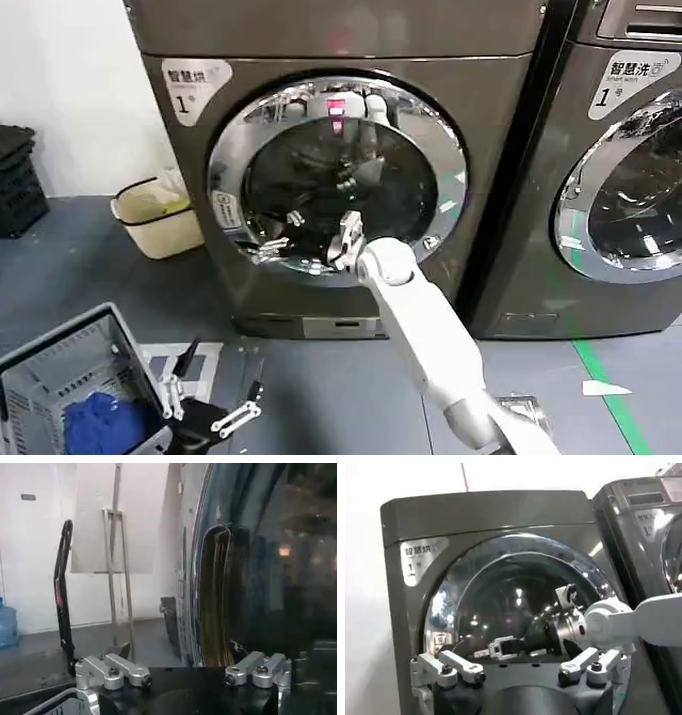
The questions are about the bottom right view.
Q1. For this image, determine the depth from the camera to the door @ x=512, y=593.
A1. 59.2 cm

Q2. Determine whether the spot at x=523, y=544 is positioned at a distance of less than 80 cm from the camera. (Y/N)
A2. Y

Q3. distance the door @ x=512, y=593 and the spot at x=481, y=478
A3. 101.3 cm

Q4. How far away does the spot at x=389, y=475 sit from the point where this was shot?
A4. 119.4 cm

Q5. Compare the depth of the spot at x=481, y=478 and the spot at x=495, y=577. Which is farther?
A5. the spot at x=481, y=478

